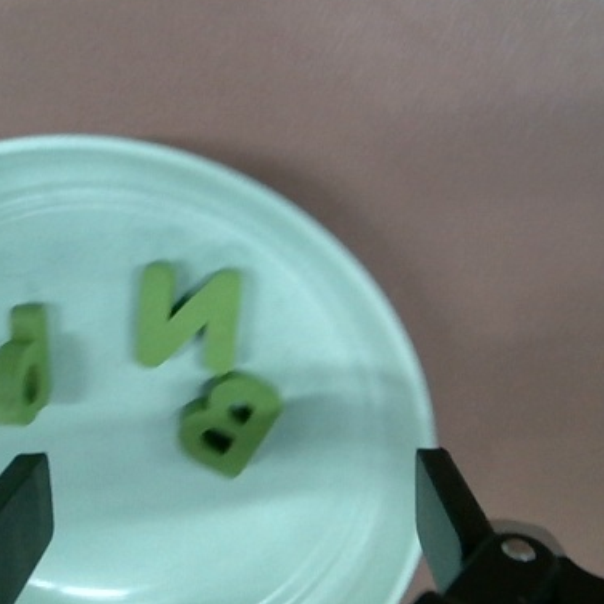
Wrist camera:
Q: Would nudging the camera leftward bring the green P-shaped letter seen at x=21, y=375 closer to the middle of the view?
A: yes
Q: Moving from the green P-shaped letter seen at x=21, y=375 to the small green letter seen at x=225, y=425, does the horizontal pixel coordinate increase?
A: yes
